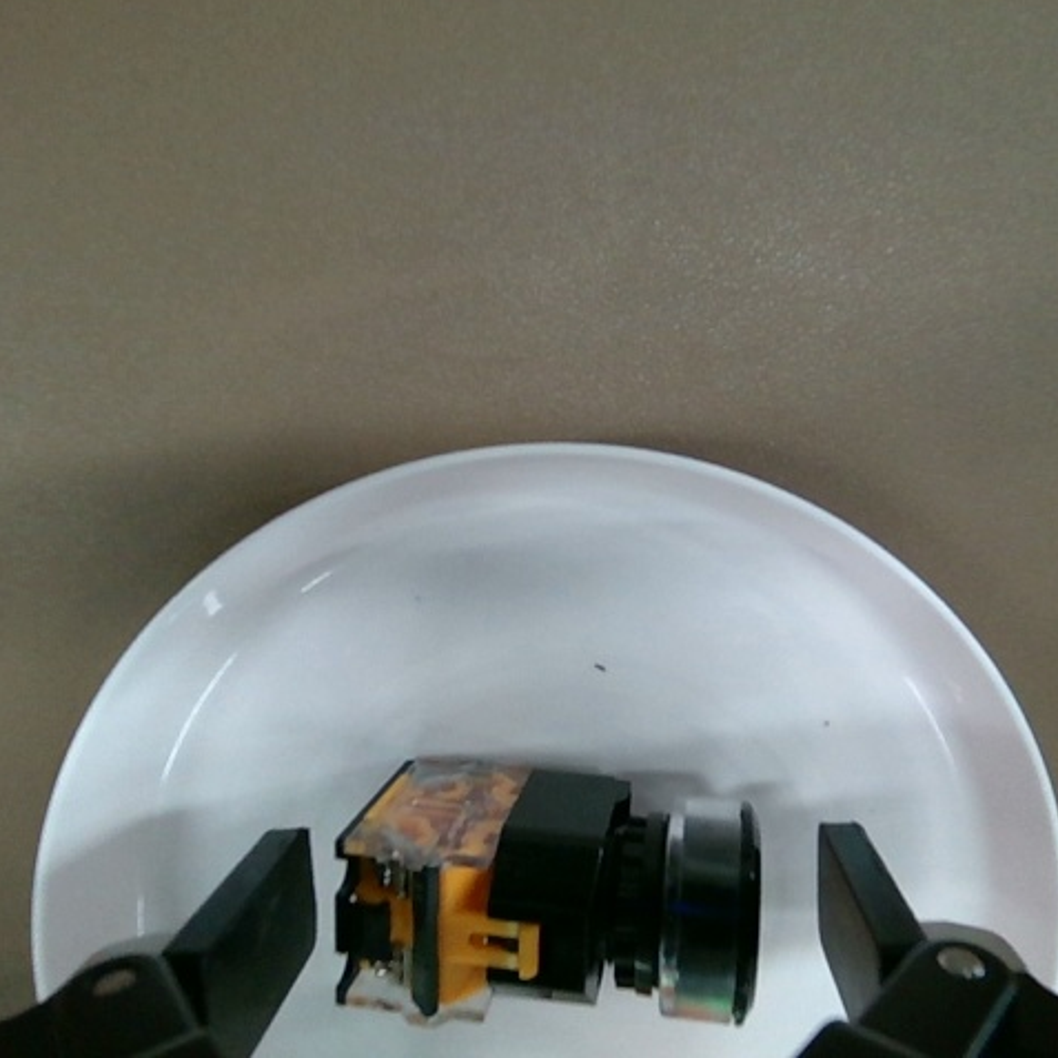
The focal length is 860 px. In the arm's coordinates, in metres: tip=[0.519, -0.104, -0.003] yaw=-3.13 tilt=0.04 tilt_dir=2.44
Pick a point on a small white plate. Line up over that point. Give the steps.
Small white plate: at (653, 619)
Spot straight below the gripper: (564, 841)
Gap right in the picture ~ 0.017 m
Gap up in the picture ~ 0.043 m
Picture right, in the arm's axes = (cos(yaw), sin(yaw)) = (cos(-3.13), sin(-3.13)) = (-1.000, -0.012)
Picture up, in the arm's axes = (-sin(yaw), cos(yaw)) = (0.012, -1.000)
Move = gap right * picture right + gap up * picture up = 0.017 * (-1.000, -0.012) + 0.043 * (0.012, -1.000) = (-0.016, -0.043) m
Target = tip + move = (0.519, -0.104) + (-0.016, -0.043) = (0.503, -0.147) m
Distance to move = sqrt((-0.016)**2 + (-0.043)**2) = 0.046 m
Lined up before moving (within 0.02 m)? 0.046 >= 0.02, so no
